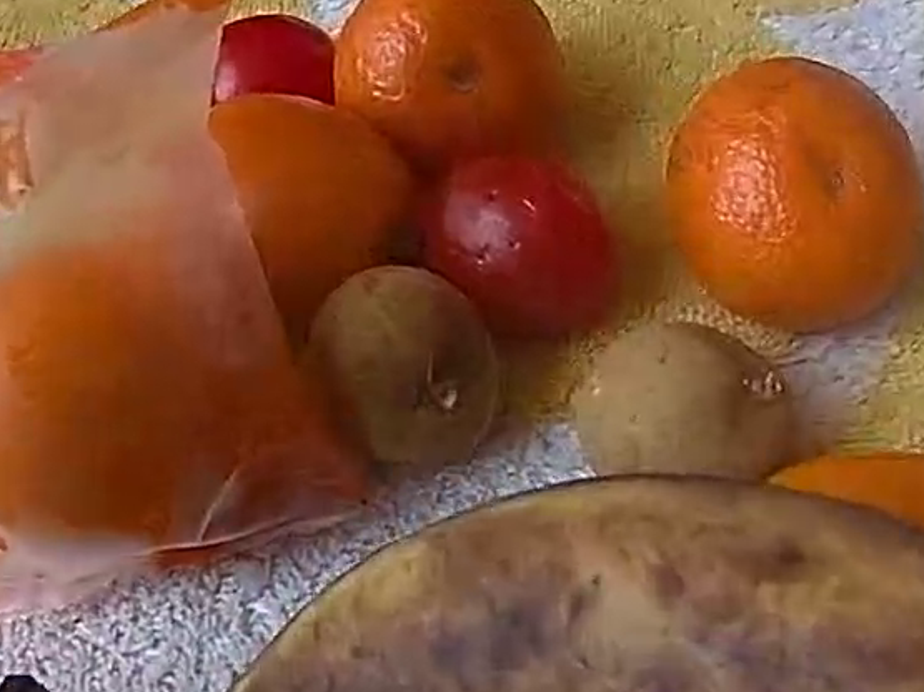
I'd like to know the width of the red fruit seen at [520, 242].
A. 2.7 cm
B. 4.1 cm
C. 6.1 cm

A.

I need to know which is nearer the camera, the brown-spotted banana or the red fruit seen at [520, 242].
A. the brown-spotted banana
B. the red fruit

A.

